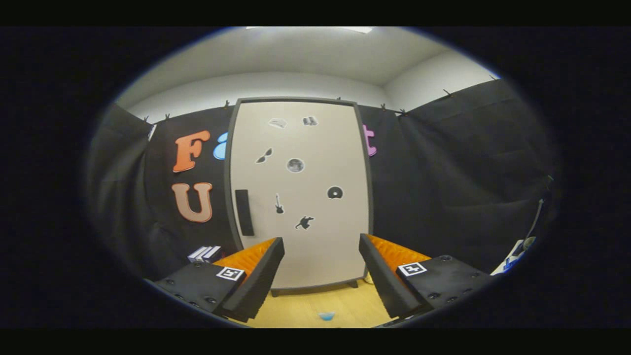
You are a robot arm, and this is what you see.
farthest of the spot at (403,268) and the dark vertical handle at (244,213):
the dark vertical handle at (244,213)
